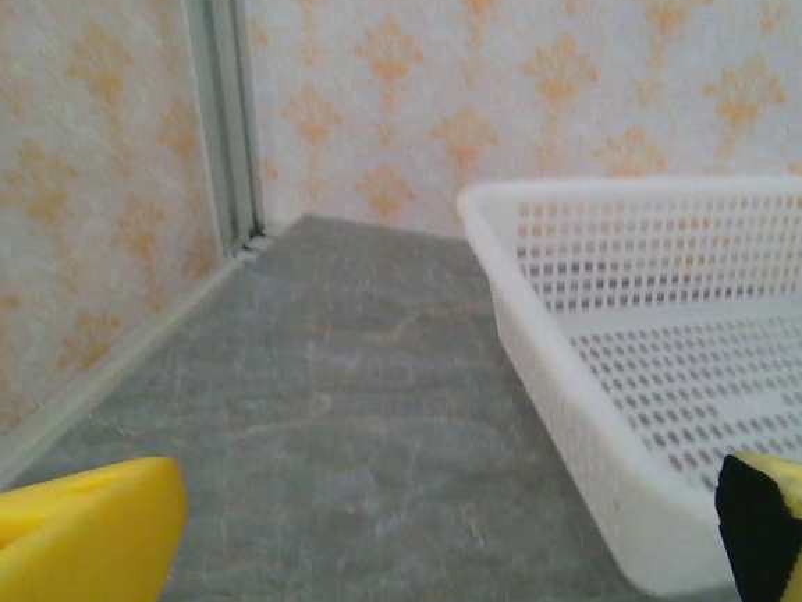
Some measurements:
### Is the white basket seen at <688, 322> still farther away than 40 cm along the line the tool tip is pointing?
nope

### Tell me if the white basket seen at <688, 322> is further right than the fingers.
yep

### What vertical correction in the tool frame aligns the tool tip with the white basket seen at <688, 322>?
13.6 cm down

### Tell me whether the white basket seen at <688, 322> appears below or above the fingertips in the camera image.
above

